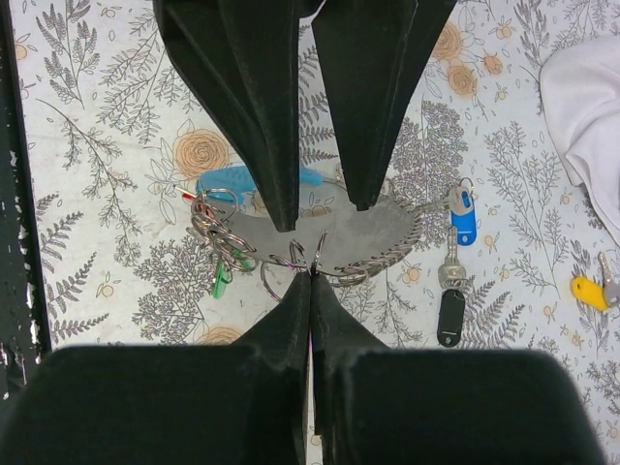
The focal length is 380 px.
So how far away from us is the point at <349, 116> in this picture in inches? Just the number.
5.4

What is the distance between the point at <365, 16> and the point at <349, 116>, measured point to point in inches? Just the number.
1.3

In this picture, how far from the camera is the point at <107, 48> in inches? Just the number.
10.6

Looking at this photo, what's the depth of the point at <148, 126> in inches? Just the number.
10.7

